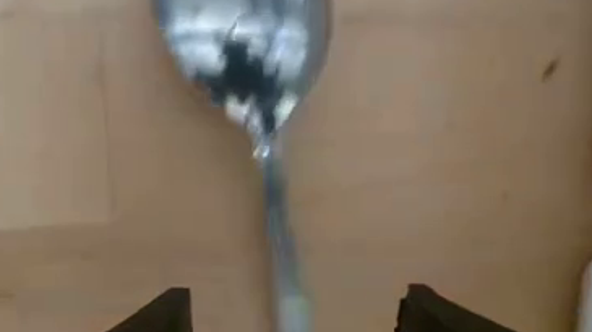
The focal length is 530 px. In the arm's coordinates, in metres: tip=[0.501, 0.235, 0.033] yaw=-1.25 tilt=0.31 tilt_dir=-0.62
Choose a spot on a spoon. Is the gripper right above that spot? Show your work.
Spoon: at (281, 245)
Going straight down, the gripper lands at: (251, 276)
Offset right in the image ≈ 0.008 m
Offset up in the image ≈ 0.008 m
Image right, in the arm's axes = (cos(yaw), sin(yaw)) = (cos(-1.25), sin(-1.25)) = (0.315, -0.949)
Image up, in the arm's axes = (-sin(yaw), cos(yaw)) = (0.949, 0.315)
Move = offset right · image right + offset up · image up = 0.008 · (0.315, -0.949) + 0.008 · (0.949, 0.315) = (0.010, -0.005) m
Target = tip + move = (0.501, 0.235) + (0.010, -0.005) = (0.511, 0.230) m
Length of the move = √(0.010² + (-0.005)²) = 0.011 m
Lined up (within 0.02 m)? 0.011 < 0.02, so yes
